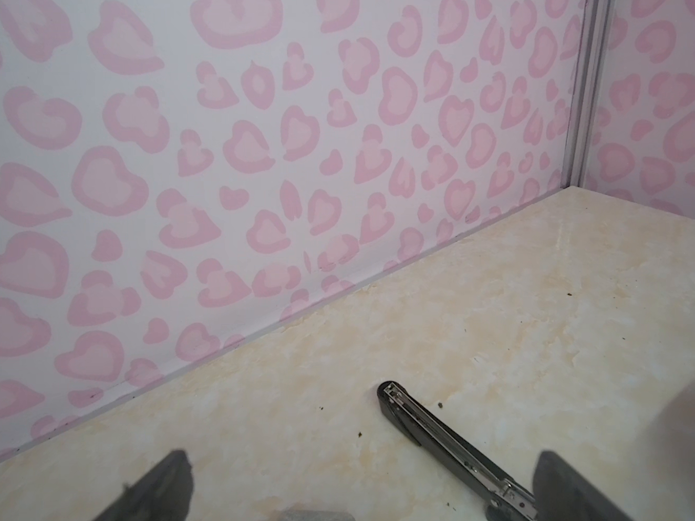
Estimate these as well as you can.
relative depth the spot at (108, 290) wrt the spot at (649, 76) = -14.2 cm.
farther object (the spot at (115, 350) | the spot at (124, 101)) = The spot at (115, 350).
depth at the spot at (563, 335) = 41.7 cm.
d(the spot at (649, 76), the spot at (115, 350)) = 92.2 cm.
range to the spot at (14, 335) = 42.2 cm.
